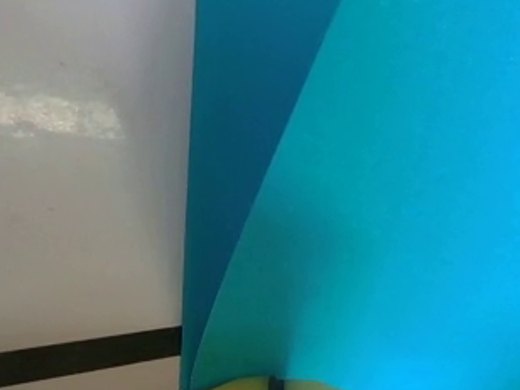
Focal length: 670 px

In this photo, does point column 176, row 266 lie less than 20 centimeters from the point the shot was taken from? yes
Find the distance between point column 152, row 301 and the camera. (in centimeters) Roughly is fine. 8
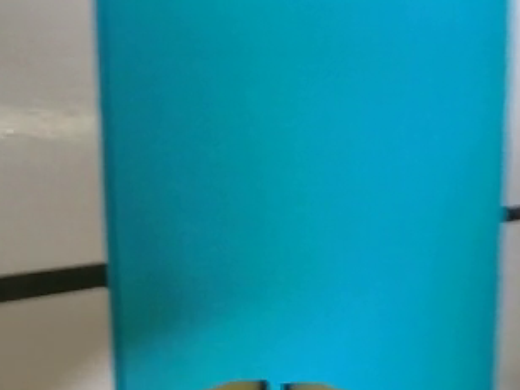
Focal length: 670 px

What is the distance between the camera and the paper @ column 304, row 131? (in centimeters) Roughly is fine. 12
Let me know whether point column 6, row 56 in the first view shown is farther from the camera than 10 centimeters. no
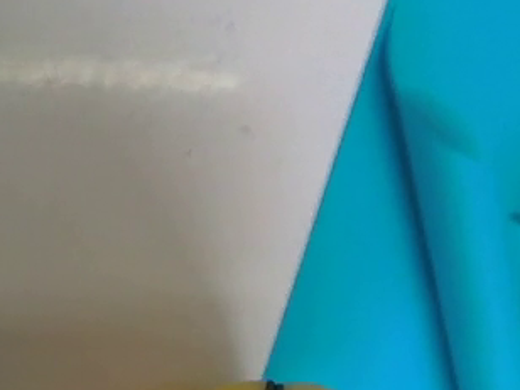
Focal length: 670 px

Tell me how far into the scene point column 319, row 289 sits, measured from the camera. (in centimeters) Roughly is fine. 10
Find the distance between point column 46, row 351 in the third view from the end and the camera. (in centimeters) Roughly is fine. 8
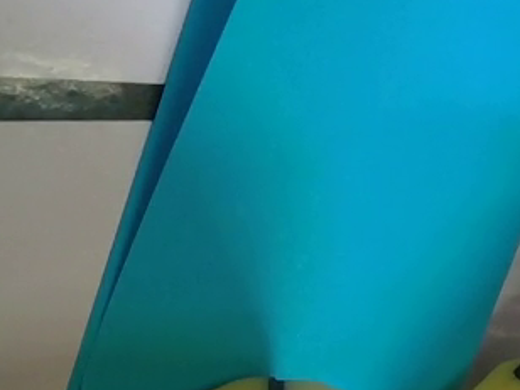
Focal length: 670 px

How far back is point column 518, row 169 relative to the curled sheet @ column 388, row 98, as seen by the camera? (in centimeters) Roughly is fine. 4
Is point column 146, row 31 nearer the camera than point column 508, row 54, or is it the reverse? point column 146, row 31
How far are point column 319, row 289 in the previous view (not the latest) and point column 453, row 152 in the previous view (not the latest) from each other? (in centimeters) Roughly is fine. 3
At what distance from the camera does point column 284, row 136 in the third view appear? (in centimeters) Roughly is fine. 9
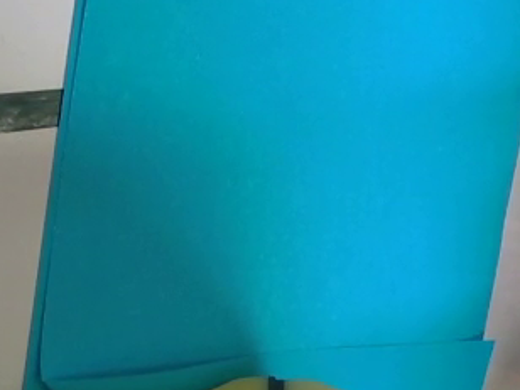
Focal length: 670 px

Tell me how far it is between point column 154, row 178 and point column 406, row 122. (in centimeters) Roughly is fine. 5
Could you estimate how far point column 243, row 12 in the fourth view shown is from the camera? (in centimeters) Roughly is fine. 8
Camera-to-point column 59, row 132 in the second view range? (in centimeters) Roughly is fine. 9
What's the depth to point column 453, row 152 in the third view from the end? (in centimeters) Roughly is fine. 11
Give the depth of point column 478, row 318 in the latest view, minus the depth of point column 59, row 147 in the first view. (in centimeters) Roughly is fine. 7
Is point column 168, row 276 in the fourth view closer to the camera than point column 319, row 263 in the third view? yes
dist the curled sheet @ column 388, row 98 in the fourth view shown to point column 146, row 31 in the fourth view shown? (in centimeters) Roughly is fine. 4
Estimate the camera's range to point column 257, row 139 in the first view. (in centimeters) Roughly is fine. 9
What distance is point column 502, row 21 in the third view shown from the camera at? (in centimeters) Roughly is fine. 12
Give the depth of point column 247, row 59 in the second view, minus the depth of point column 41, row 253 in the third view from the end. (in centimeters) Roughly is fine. 3
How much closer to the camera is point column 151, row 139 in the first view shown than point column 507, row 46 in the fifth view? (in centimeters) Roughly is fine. 6
